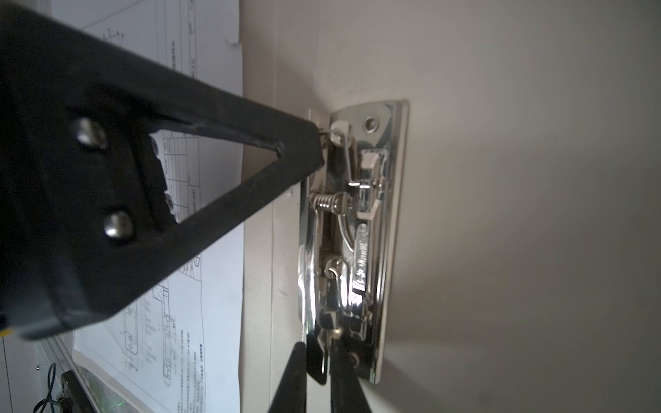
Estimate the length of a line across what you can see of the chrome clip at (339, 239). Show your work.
True size ≈ 3.8 cm
Opposite edges: (300, 236), (393, 245)
Size in the image = √((393 - 300)² + (245 - 236)²) = 93 px
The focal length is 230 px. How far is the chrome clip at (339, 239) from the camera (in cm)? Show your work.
Depth = focal length × true size / size in the image = 230 × 3.8 / 93 = 9.4 cm
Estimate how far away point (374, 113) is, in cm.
8.0
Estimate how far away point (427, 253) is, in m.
0.08
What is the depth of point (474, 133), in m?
0.07
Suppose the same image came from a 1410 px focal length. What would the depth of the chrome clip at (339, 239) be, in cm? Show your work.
Depth = focal length × true size / size in the image = 1410 × 3.8 / 93 = 57.6 cm
